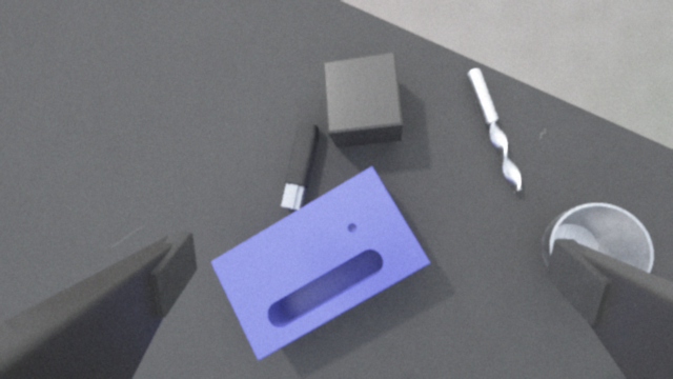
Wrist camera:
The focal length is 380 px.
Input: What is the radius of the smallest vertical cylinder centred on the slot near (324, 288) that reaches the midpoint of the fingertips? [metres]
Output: 0.038
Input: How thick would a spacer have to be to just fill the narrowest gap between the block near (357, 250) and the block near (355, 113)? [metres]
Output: 0.021
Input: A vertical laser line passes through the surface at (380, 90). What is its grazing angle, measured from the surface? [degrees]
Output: 90
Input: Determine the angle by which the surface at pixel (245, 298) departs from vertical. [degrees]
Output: 90
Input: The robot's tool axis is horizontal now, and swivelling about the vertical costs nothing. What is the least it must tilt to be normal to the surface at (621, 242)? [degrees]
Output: 16
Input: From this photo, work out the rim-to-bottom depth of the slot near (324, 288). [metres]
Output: 0.023
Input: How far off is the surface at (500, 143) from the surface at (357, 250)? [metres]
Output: 0.108
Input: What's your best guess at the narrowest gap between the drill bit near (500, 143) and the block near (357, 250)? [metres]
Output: 0.065
